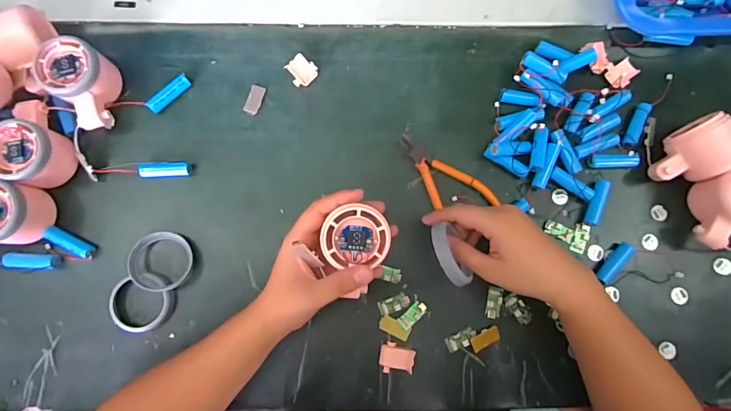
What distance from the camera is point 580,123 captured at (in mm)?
436

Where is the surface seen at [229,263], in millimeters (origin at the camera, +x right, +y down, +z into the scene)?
(-141, 60, 420)

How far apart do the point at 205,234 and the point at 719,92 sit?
58.2cm

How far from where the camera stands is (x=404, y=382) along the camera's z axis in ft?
1.327

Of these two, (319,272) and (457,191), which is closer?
(319,272)

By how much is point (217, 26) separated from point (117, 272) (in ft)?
0.930

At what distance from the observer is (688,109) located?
0.450m

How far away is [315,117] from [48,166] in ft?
0.853

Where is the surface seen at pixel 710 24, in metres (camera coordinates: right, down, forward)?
(0.372, -0.195, 0.437)

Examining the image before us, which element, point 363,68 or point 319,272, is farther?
point 363,68

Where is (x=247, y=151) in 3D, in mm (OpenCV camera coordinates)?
(-125, -57, 430)

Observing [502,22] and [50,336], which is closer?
[50,336]

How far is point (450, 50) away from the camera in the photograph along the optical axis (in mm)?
448

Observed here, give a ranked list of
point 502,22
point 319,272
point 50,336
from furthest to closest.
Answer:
point 502,22 > point 50,336 > point 319,272

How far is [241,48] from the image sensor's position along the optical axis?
0.445 meters

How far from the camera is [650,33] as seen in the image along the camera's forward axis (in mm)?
426

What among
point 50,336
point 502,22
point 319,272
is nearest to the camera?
point 319,272

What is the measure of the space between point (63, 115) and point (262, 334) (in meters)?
0.309

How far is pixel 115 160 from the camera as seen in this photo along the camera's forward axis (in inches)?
16.87

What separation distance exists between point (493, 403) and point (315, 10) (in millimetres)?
458

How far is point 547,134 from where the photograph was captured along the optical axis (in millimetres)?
423

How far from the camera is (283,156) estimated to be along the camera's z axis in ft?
1.417

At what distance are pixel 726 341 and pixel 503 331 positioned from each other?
0.806ft
